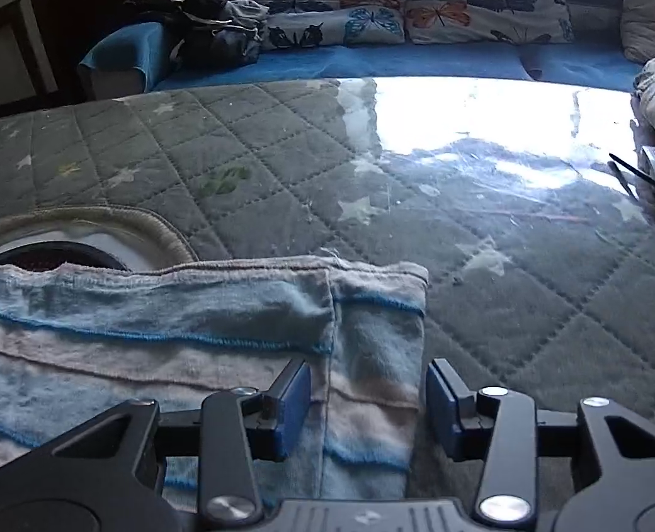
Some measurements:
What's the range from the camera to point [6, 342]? around 8.2 in
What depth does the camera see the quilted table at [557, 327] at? around 7.0 in
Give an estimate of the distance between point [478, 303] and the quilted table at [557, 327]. around 1.4 in
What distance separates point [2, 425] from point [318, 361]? around 6.2 in
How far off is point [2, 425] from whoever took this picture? around 6.8 in
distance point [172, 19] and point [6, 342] around 55.4 in
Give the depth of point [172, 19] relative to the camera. around 51.1 in
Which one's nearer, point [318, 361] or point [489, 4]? point [318, 361]
